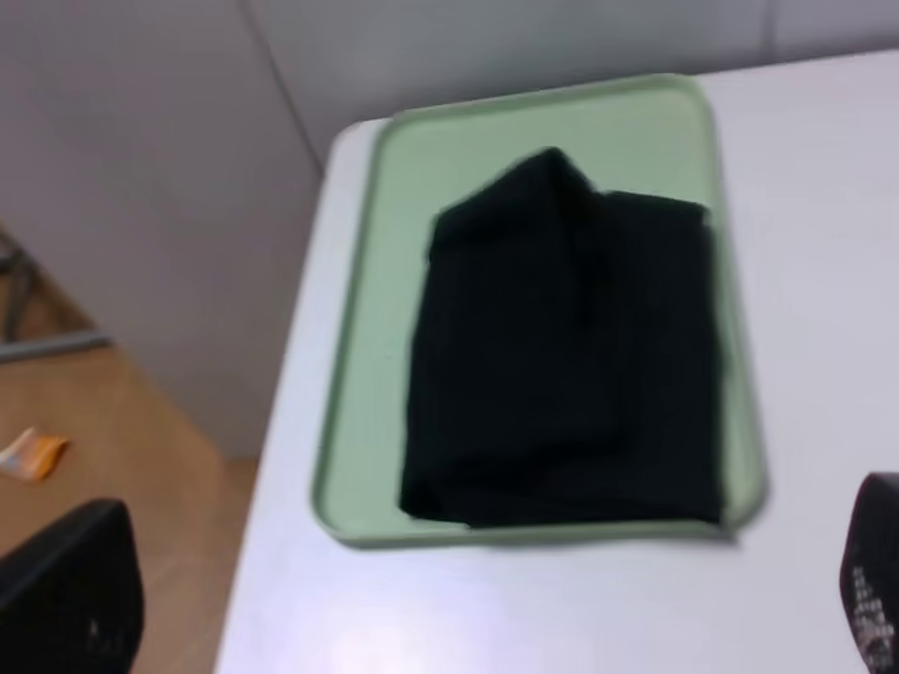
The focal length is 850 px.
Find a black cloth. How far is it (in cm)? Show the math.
Position in the image: (566, 372)
Edge pixels: (557, 149), (561, 521)
Size in pixels = sqrt((561 - 557)^2 + (521 - 149)^2) = 372 px
Actual size ≈ 22.9 cm
Distance from the camera = focal length * actual size / size in pixels = 850 * 22.9 / 372 = 52.3 cm
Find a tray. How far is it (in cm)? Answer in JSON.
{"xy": [638, 134], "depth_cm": 66.4}
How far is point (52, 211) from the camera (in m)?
0.885
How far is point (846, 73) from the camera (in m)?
0.656
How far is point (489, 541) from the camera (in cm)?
49.5
